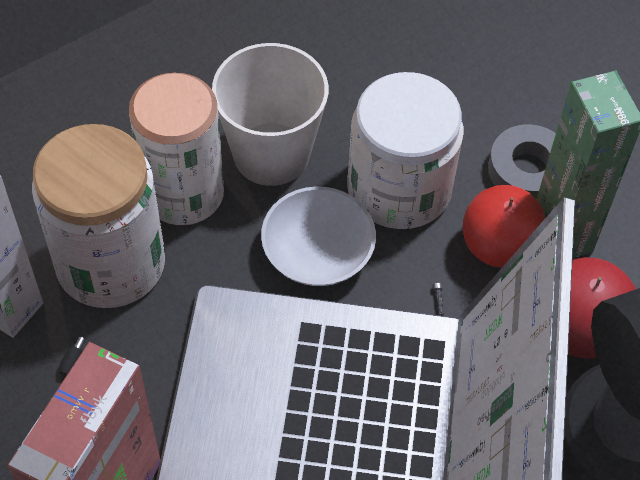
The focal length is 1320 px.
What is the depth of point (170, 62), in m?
1.159
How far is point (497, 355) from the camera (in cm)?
90.7
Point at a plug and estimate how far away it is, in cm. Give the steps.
Pixel: (71, 356)
Edges: (60, 372), (82, 338)
Span in the image = √((82 − 60)² + (372 − 338)²) = 40 px
Real span ≈ 3.2 cm
Distance = focal length × real span / span in the image = 1320 × 3.2 / 40 = 105.6 cm
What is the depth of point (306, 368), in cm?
99.5
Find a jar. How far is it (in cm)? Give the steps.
Pixel: (99, 215)
Edges: (43, 230), (156, 201)
Span in the image = √((156 − 43)² + (230 − 201)²) = 117 px
Real span ≈ 8.4 cm
Distance = focal length × real span / span in the image = 1320 × 8.4 / 117 = 94.8 cm
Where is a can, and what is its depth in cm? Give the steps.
Pixel: (180, 145)
Edges: (143, 152), (220, 145)
Span in the image = √((220 − 143)² + (152 − 145)²) = 77 px
Real span ≈ 6.0 cm
Distance = focal length × real span / span in the image = 1320 × 6.0 / 77 = 102.9 cm
